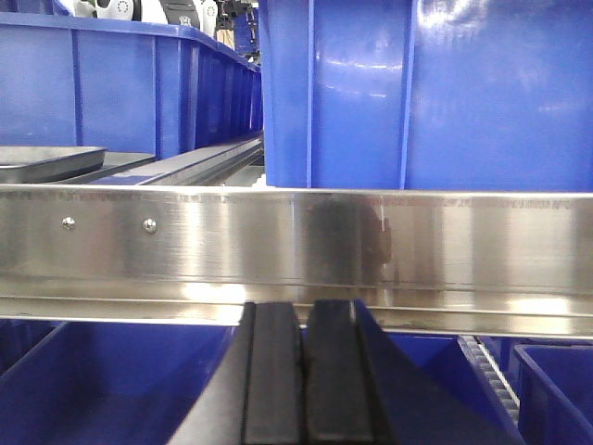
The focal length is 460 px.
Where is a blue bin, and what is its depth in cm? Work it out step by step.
Location: (118, 85)
Endpoints: (120, 150), (131, 22)
Size in pixels = sqrt((131 - 120)^2 + (150 - 22)^2) = 128 px
True size ≈ 14.9 cm
Depth = focal length * true size / size in pixels = 460 * 14.9 / 128 = 53.5 cm
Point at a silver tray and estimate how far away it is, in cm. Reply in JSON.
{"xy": [54, 162], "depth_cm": 41.2}
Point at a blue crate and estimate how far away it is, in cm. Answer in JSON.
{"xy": [446, 95], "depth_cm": 30.4}
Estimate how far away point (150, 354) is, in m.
0.892
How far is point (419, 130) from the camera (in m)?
0.310
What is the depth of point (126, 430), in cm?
82.9
